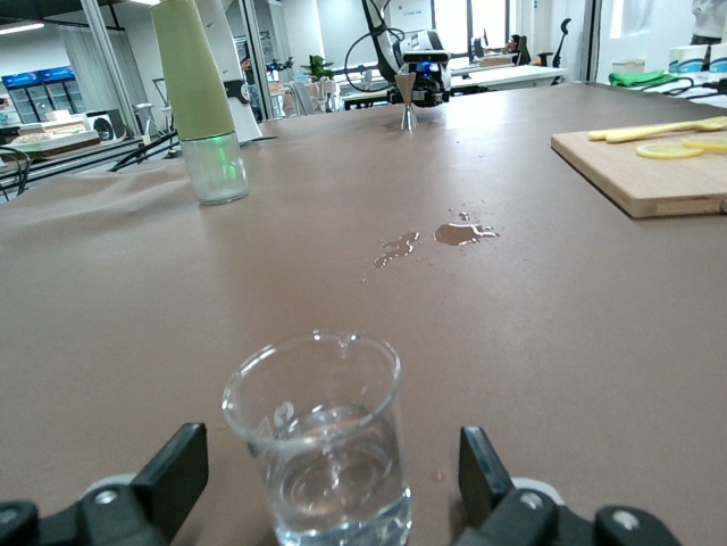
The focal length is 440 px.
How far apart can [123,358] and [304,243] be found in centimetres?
17.9

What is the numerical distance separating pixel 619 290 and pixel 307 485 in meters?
0.20

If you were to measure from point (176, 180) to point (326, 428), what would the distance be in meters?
0.70

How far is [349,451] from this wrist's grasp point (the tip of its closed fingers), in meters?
0.008

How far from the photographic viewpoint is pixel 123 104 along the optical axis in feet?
5.92

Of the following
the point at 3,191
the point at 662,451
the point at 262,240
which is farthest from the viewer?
the point at 3,191

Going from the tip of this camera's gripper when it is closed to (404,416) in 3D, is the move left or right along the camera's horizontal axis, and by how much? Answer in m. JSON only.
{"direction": "right", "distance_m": 0.027}

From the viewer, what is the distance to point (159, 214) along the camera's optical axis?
56.1cm

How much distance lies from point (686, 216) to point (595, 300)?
161 mm

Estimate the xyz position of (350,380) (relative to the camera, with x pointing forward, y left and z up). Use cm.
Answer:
(21.0, 0.8, -5.0)

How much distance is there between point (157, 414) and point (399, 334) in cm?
12.5

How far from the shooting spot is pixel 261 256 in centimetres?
37.8

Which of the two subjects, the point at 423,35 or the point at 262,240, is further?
the point at 423,35

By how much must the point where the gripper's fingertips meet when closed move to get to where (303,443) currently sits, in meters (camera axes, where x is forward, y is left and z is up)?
(-0.002, 0.012, -0.002)

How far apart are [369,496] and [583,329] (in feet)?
0.46

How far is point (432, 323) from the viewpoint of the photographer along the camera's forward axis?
246 millimetres

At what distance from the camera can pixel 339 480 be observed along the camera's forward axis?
0.15 meters

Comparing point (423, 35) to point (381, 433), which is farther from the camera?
point (423, 35)

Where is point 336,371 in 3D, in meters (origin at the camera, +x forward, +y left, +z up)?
(0.218, 0.015, -0.048)

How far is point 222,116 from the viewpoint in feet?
1.79

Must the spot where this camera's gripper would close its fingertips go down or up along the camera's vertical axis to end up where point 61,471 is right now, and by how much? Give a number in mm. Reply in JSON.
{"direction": "down", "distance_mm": 21}

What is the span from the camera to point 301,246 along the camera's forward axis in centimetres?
38.6

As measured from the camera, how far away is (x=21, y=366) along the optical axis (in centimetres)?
26.0

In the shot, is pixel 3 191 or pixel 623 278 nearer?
pixel 623 278

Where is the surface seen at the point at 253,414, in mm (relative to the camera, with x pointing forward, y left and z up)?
(194, 50, -62)

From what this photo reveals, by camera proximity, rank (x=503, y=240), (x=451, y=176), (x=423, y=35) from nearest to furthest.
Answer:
(x=503, y=240) → (x=451, y=176) → (x=423, y=35)

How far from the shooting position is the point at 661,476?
0.14 meters
